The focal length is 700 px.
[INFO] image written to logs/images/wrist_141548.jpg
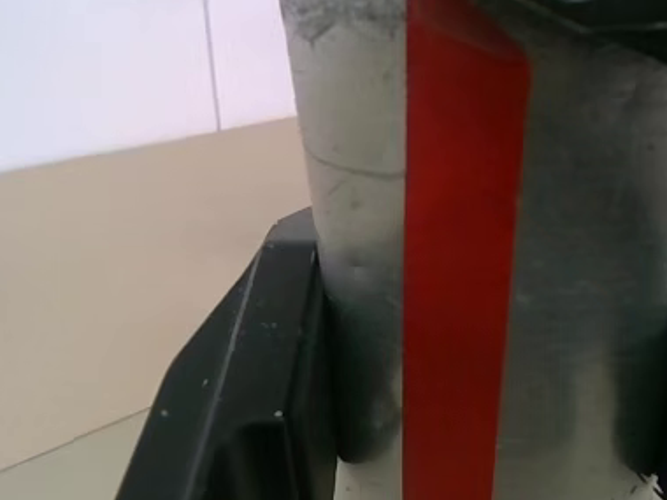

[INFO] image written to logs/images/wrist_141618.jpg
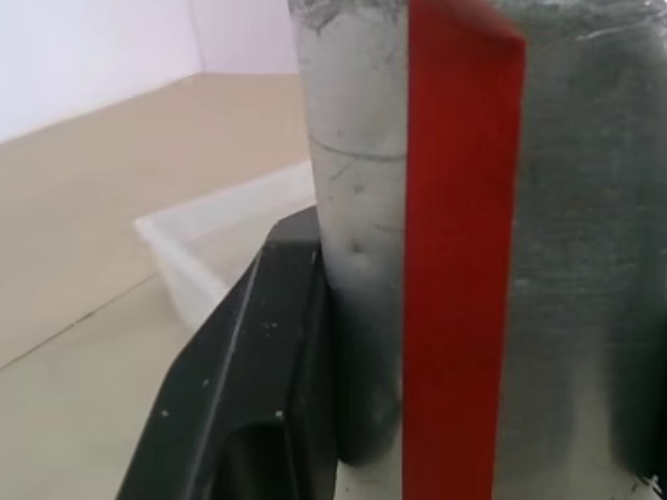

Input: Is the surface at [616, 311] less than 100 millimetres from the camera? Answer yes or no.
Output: Yes
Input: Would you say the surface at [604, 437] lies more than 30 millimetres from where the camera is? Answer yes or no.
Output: Yes
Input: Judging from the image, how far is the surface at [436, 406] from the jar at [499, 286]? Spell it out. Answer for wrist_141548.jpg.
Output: Fifteen millimetres
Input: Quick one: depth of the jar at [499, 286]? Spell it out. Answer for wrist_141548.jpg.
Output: Sixty-two millimetres
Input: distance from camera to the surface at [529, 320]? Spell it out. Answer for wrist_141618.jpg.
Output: Sixty-four millimetres
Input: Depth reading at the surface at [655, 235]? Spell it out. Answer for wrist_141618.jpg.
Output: Sixty-two millimetres
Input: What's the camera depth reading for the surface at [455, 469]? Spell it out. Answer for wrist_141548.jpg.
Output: Seventy-four millimetres
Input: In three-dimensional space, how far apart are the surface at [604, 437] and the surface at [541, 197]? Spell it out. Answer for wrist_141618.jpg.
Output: Twenty-nine millimetres
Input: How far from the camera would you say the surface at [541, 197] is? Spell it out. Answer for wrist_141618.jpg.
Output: Fifty-nine millimetres
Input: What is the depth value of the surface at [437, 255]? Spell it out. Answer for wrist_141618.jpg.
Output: Sixty-three millimetres
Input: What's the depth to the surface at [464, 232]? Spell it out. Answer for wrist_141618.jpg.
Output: Sixty-one millimetres
